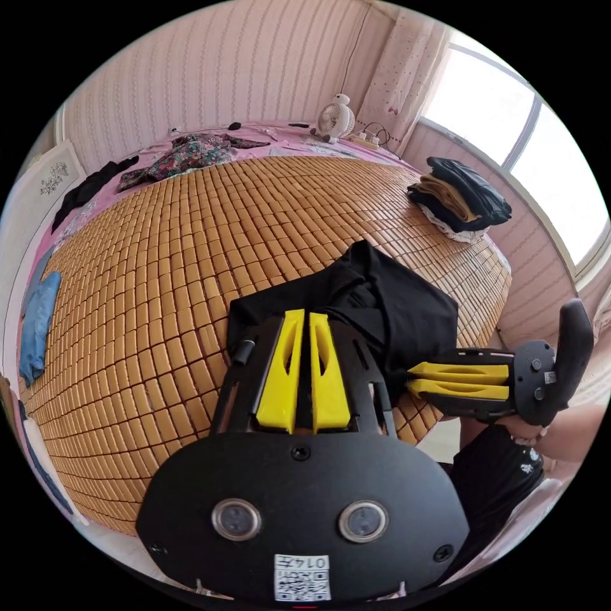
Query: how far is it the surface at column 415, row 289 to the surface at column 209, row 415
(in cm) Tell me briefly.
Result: Approximately 37.1 cm.
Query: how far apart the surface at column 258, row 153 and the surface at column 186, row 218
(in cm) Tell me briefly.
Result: Estimated: 47.6 cm.
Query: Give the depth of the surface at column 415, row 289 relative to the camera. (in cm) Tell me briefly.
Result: About 29.2 cm.
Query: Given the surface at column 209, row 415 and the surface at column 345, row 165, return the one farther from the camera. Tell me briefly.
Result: That's the surface at column 345, row 165.
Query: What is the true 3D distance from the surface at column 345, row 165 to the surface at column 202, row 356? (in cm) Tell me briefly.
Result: Best guess: 78.2 cm.
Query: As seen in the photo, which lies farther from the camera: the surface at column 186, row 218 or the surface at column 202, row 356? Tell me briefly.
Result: I'd go with the surface at column 186, row 218.
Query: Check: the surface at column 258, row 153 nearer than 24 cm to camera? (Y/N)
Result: N
